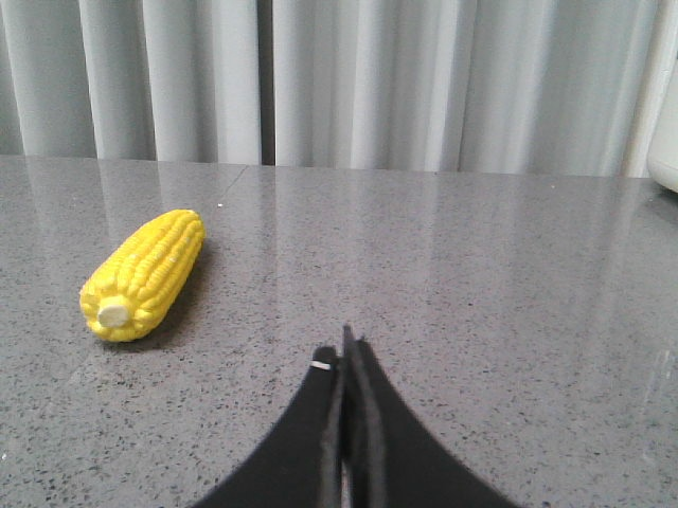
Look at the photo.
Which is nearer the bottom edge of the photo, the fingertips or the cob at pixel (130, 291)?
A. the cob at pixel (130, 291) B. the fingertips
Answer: B
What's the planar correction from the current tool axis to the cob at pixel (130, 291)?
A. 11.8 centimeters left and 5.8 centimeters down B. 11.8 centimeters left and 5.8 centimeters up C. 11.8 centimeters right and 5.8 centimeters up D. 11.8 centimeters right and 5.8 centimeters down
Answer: A
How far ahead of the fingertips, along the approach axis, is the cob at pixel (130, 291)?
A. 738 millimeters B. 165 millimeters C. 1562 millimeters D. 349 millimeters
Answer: B
